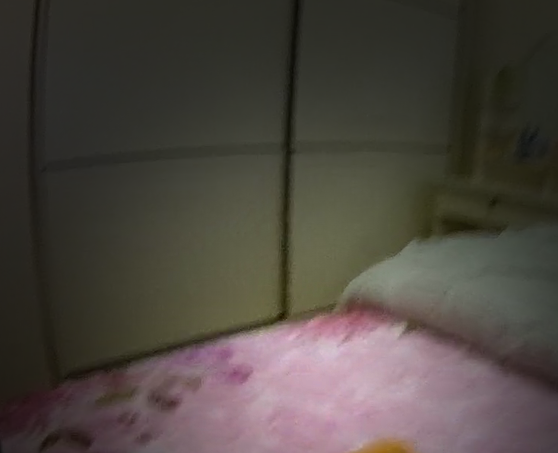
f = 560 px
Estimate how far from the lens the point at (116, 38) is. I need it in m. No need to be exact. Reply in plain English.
1.6 metres from the camera.

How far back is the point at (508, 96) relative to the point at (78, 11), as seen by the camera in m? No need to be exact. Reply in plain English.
0.7 metres.

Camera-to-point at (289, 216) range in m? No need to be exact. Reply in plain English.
It's 2.0 metres away.

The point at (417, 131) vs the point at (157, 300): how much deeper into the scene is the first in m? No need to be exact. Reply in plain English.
The gap is 0.5 metres.

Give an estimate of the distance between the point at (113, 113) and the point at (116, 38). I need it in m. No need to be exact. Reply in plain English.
My estimate is 0.2 metres.

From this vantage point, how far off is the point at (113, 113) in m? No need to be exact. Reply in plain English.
1.6 metres.

